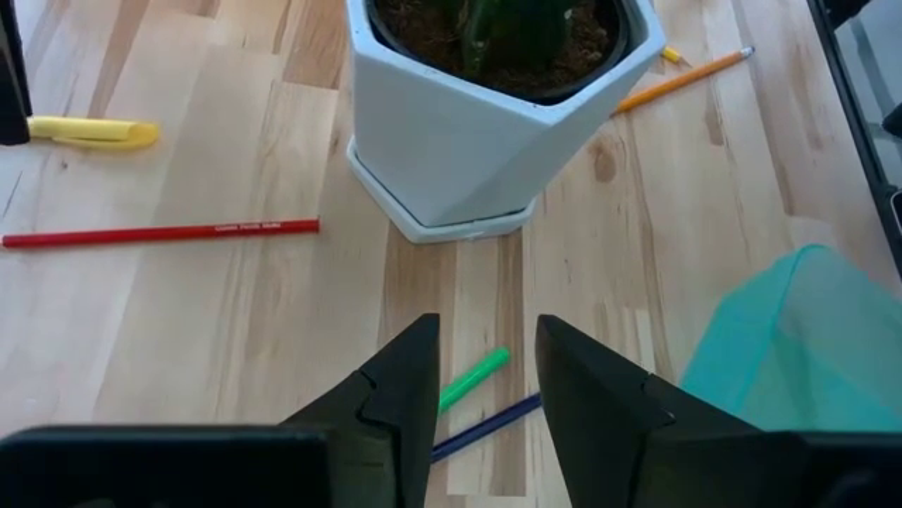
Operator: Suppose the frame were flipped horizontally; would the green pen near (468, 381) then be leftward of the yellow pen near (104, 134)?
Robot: Yes
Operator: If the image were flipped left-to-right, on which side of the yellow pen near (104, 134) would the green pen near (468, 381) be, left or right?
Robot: Left
